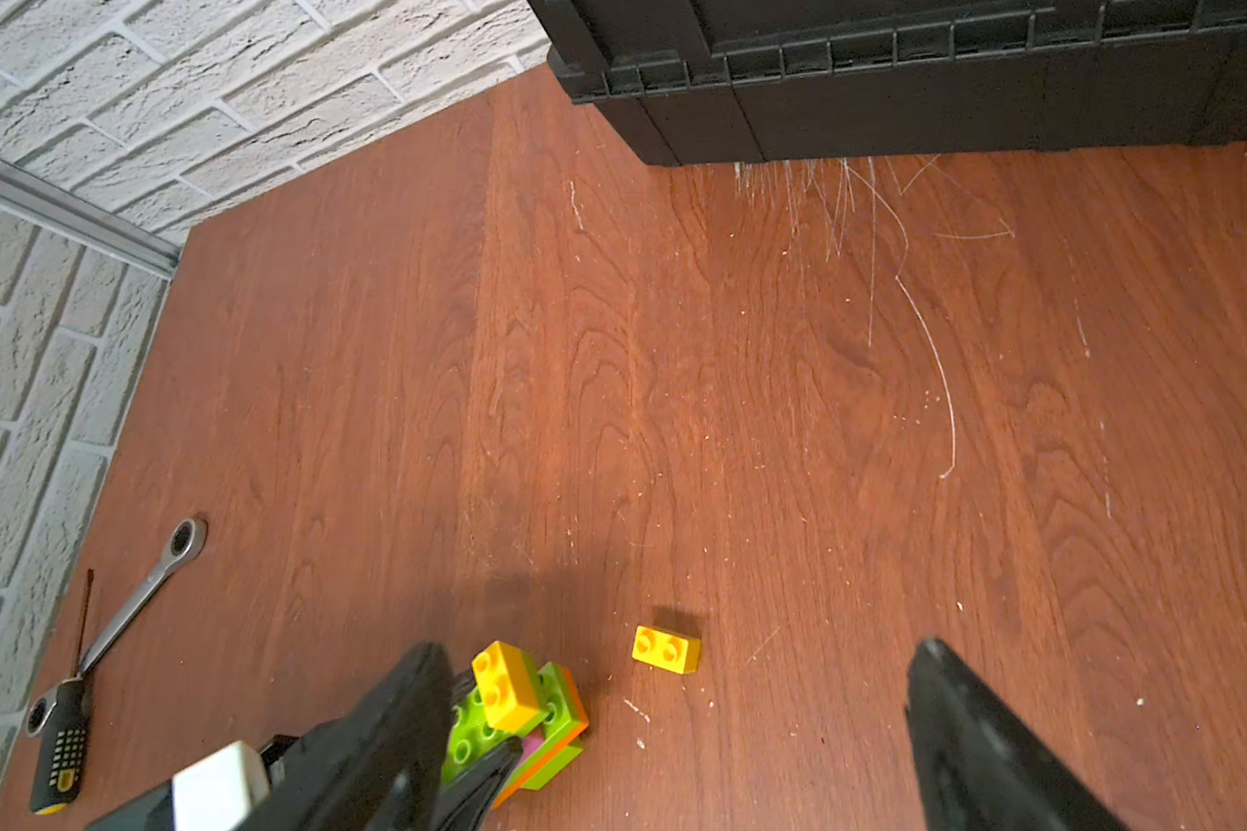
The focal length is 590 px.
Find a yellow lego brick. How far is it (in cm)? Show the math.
Location: (670, 652)
Edges: (633, 643), (698, 658)
Span in the image = √((698 - 633)² + (658 - 643)²) = 67 px
Actual span ≈ 3.7 cm
Depth = focal length · actual span / span in the image = 590 · 3.7 / 67 = 32.6 cm
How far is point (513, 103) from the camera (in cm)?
58.3
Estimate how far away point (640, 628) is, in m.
0.330
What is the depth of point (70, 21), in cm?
52.8
